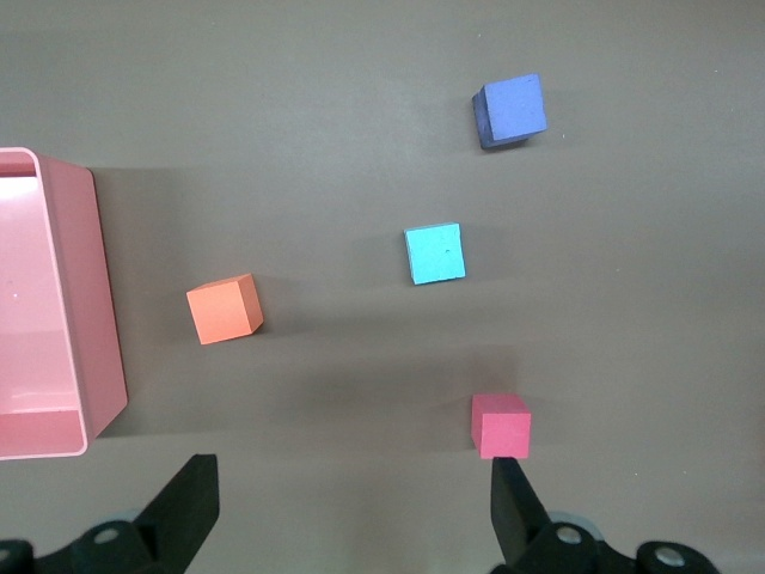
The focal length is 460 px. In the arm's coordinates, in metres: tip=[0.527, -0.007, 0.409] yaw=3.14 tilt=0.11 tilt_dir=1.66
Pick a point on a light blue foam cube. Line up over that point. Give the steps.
Light blue foam cube: pixel (434, 245)
Going straight down, the gripper lands at: (374, 275)
Offset right in the image: about 0.068 m
Offset up in the image: about 0.041 m
Image right, in the arm's axes = (cos(yaw), sin(yaw)) = (cos(3.14), sin(3.14)) = (-1.000, 0.002)
Image up, in the arm's axes = (-sin(yaw), cos(yaw)) = (-0.002, -1.000)
Move = offset right * image right + offset up * image up = 0.068 * (-1.000, 0.002) + 0.041 * (-0.002, -1.000) = (-0.068, -0.041) m
Target = tip + move = (0.527, -0.007) + (-0.068, -0.041) = (0.459, -0.048) m
Length of the move = sqrt((-0.068)^2 + (-0.041)^2) = 0.079 m
Lined up already (within 0.02 m)? 0.079 >= 0.02, so no
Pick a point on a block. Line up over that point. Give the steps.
Block: pixel (224, 305)
Going straight down, the gripper lands at: (374, 275)
Offset right in the image: about -0.167 m
Offset up in the image: about -0.020 m
Image right, in the arm's axes = (cos(yaw), sin(yaw)) = (cos(3.14), sin(3.14)) = (-1.000, 0.002)
Image up, in the arm's axes = (-sin(yaw), cos(yaw)) = (-0.002, -1.000)
Move = offset right * image right + offset up * image up = -0.167 * (-1.000, 0.002) + (-0.020) * (-0.002, -1.000) = (0.167, 0.020) m
Target = tip + move = (0.527, -0.007) + (0.167, 0.020) = (0.694, 0.013) m
Length of the move = sqrt(0.167^2 + 0.020^2) = 0.168 m
Lined up already (within 0.02 m)? 0.168 >= 0.02, so no
